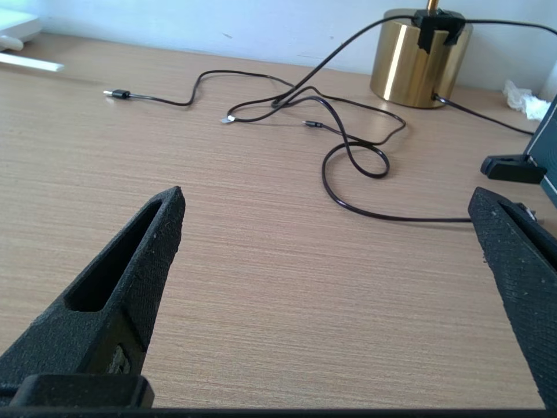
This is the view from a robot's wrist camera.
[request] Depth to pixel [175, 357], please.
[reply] 216 millimetres
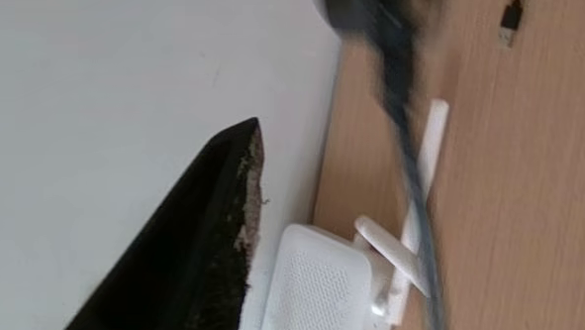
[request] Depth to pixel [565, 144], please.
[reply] 384 millimetres
